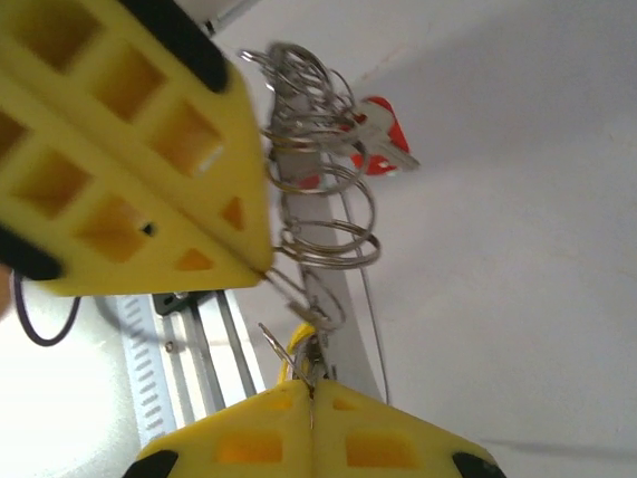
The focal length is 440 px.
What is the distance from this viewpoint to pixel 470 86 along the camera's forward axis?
0.36 m

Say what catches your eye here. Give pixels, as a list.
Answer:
- keys [383, 145]

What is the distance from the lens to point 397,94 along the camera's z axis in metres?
0.38

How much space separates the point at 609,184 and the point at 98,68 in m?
0.32

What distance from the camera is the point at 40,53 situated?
0.07 meters

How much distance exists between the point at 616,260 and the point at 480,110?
148mm

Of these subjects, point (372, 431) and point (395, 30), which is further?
point (395, 30)

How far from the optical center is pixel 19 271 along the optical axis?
70mm

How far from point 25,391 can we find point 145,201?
0.49 metres

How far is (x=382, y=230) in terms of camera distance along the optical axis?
0.34 metres

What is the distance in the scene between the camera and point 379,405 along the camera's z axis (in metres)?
0.08

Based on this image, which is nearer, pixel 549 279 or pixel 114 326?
pixel 549 279

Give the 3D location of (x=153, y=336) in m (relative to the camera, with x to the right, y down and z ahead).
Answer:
(-0.152, 0.090, 0.398)

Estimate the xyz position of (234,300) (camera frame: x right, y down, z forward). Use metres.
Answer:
(-0.072, 0.053, 0.377)

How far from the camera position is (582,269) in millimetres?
276

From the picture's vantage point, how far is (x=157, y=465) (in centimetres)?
5.9

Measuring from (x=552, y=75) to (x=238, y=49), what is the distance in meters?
0.33
